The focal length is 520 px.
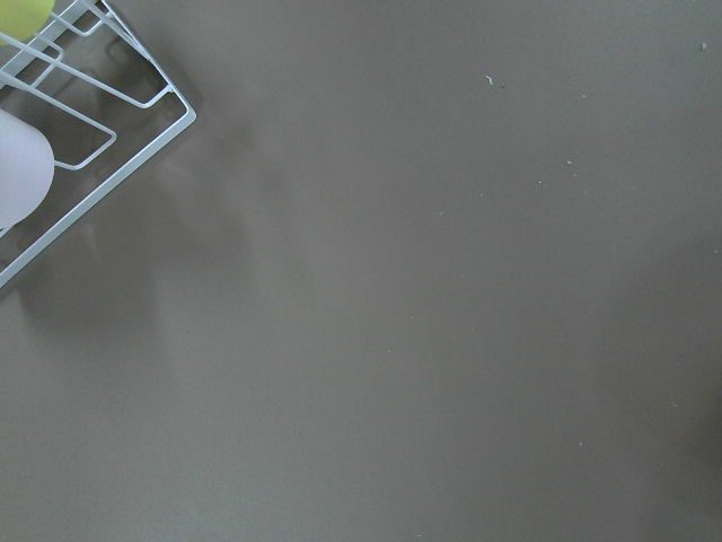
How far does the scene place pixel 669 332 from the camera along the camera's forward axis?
37.3 centimetres

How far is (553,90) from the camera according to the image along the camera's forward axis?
38.5 cm

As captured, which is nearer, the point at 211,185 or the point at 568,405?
the point at 568,405

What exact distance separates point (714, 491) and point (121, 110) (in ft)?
1.717

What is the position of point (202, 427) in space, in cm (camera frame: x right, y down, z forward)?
(-12.1, 11.7, 40.1)

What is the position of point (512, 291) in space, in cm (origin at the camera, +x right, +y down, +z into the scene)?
(11.0, 1.3, 38.4)

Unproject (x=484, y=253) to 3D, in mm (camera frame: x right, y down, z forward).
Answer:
(90, -15, 386)

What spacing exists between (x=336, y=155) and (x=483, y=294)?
0.151m

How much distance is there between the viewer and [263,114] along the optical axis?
0.404 meters

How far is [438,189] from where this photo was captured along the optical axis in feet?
1.280

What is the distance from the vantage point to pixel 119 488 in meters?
0.405

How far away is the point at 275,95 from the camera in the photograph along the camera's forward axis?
0.403 m

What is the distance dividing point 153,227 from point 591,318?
33.6 cm

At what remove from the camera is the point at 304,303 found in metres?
0.397

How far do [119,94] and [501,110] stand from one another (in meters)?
0.277

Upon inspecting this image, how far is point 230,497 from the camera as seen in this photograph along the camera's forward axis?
39.8 cm

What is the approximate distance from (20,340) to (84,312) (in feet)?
0.190

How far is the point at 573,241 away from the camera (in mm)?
381

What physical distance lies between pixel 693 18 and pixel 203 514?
1.691ft

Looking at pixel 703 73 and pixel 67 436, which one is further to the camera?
pixel 67 436
